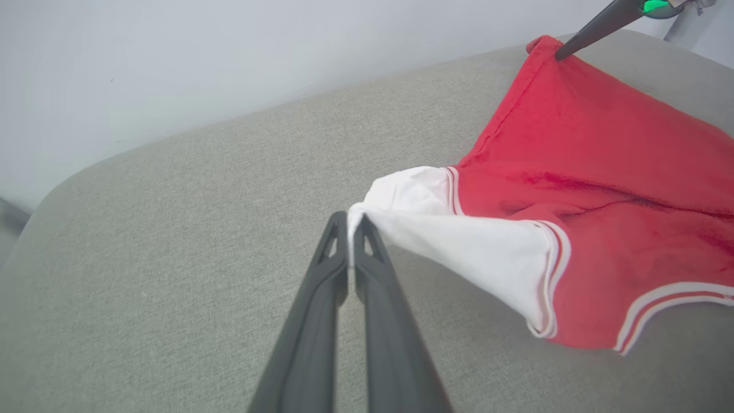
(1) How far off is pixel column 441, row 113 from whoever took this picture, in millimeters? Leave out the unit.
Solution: 361
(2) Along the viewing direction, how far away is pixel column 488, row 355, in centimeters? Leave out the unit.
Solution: 19.5
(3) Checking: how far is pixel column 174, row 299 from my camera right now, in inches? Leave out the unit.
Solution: 9.1
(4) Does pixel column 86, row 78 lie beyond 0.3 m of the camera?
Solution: yes
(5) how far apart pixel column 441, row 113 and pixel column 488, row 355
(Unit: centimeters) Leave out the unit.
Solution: 27.6
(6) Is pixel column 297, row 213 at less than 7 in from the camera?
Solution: no
